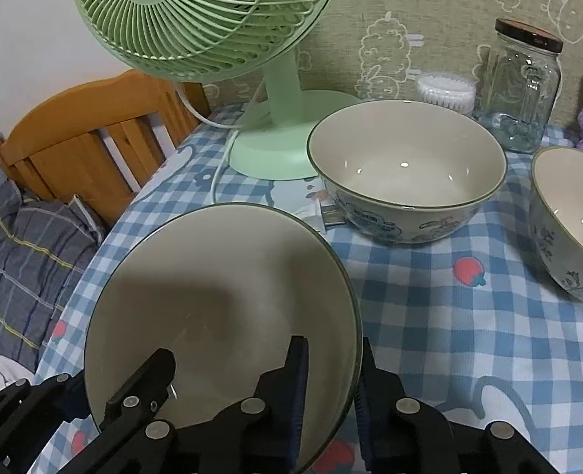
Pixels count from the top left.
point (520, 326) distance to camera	15cm
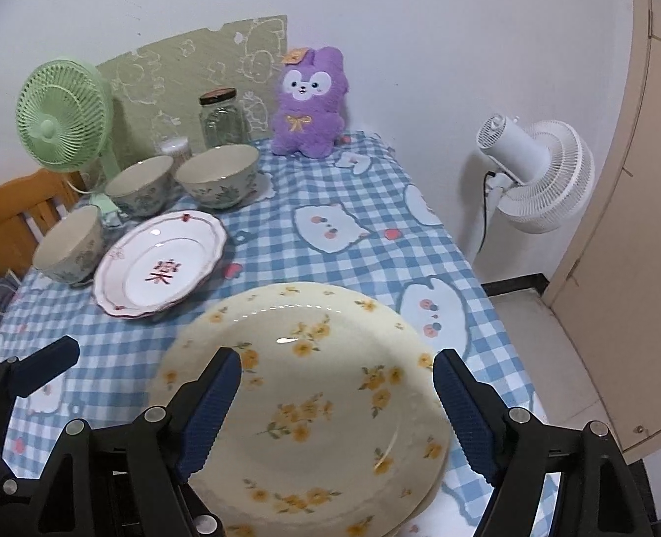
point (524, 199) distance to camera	56cm
